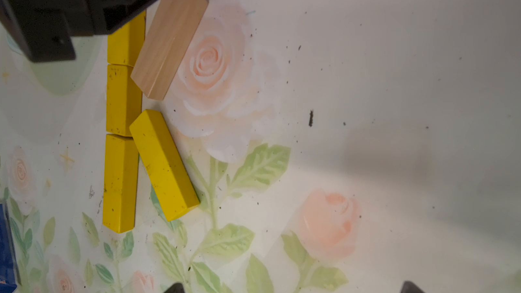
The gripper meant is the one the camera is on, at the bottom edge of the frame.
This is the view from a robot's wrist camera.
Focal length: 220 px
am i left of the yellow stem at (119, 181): no
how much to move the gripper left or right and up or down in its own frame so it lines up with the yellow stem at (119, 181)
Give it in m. 0.173 m left / 0.022 m down
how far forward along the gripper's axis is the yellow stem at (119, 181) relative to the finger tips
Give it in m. 0.124 m
